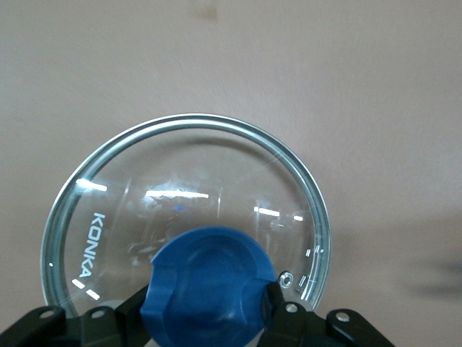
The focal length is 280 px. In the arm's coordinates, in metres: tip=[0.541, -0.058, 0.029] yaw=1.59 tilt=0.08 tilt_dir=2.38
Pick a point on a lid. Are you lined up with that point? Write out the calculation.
Lid: pixel (175, 175)
Spot straight below the gripper: (215, 282)
Error right in the image ≈ -0.023 m
Error up in the image ≈ 0.063 m
Image right, in the arm's axes = (cos(yaw), sin(yaw)) = (cos(1.59), sin(1.59)) = (-0.019, 1.000)
Image up, in the arm's axes = (-sin(yaw), cos(yaw)) = (-1.000, -0.019)
Move = error right × image right + error up × image up = -0.023 × (-0.019, 1.000) + 0.063 × (-1.000, -0.019) = (-0.063, -0.024) m
Target = tip + move = (0.541, -0.058) + (-0.063, -0.024) = (0.478, -0.082) m
Length of the move = √((-0.063)² + (-0.024)²) = 0.067 m
Lined up (within 0.02 m)? 0.067 ≥ 0.02, so no
